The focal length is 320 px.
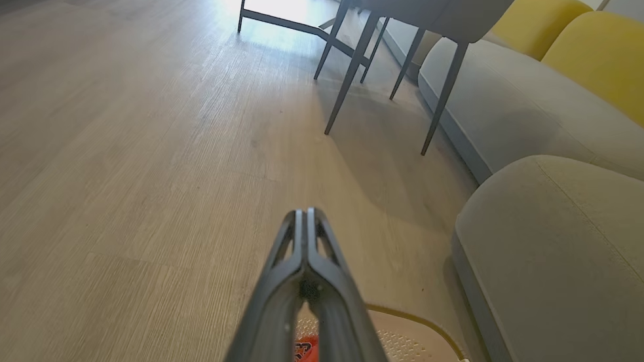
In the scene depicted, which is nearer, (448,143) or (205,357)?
(205,357)

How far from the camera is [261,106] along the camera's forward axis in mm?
1169

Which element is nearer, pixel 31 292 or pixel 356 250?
pixel 31 292

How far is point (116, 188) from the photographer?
70.5 centimetres

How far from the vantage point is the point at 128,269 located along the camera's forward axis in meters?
0.56

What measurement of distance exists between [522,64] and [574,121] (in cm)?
52.6

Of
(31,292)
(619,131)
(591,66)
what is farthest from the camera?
(591,66)

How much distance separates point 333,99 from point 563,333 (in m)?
1.13

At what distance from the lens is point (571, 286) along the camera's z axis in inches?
18.48

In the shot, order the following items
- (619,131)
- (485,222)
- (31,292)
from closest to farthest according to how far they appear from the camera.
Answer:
1. (31,292)
2. (485,222)
3. (619,131)

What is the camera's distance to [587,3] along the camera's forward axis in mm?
1970

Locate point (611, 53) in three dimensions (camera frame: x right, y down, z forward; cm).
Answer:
(129.6, -57.2, 140.9)

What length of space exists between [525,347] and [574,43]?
1748mm

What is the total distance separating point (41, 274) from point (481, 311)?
0.79 metres

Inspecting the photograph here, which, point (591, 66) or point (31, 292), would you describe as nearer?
point (31, 292)

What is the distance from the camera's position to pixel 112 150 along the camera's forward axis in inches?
31.18

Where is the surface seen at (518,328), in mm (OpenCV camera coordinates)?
(324, 244, 531)

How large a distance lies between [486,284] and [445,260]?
0.20 metres

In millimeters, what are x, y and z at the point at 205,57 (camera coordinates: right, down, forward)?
(-506, -535, 1364)

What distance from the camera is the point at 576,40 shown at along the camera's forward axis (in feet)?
5.25

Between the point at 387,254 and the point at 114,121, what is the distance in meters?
0.82

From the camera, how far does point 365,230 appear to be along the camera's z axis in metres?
0.82

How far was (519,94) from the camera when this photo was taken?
1.04 metres
